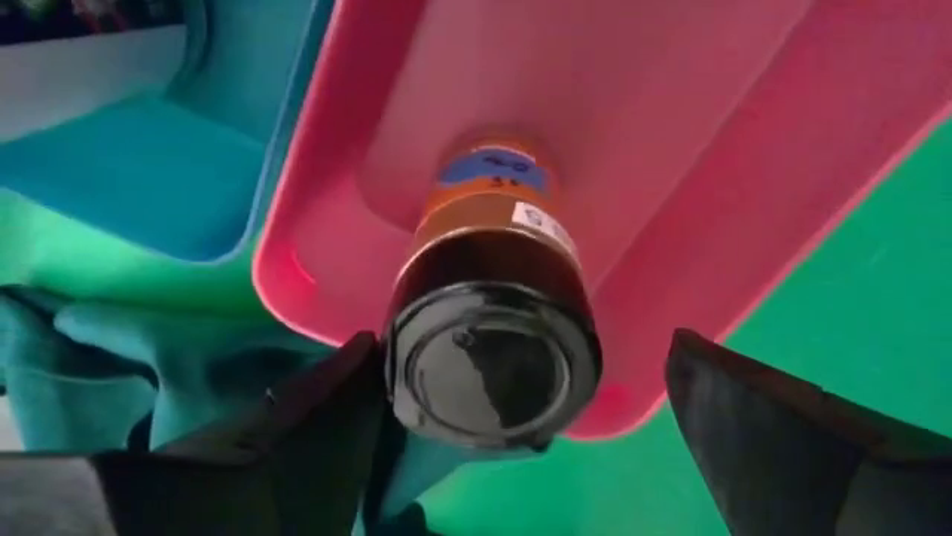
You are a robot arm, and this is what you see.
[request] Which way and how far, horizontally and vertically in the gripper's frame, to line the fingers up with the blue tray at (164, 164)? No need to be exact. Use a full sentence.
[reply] In the tool frame, pointing the fingers straight at the blue tray at (164, 164) calls for a shift of 11 cm to the left and 4 cm up.
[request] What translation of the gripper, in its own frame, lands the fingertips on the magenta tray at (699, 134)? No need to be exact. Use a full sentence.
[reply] The fingertips will meet the magenta tray at (699, 134) after a gripper-frame move of 7 cm to the right, 4 cm up and 8 cm forward.
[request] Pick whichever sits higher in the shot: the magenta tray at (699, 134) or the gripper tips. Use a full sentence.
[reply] The magenta tray at (699, 134) is higher in the shot.
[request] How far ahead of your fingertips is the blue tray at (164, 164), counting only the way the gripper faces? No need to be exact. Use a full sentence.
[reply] Projected onto the approach axis, the distance from the fingertips to the blue tray at (164, 164) comes to 5 cm.
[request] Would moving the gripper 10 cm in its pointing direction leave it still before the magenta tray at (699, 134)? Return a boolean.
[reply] false
